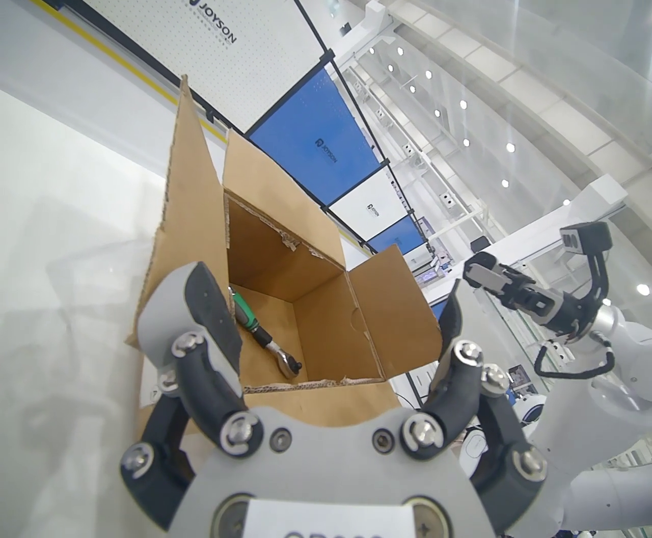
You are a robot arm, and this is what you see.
* **estimated depth of the desk near (77, 228):** 1 ft.
* **the spot at (481, 23) observed depth:** 15 ft.
* **estimated depth of the spot at (415, 173):** 22 ft.
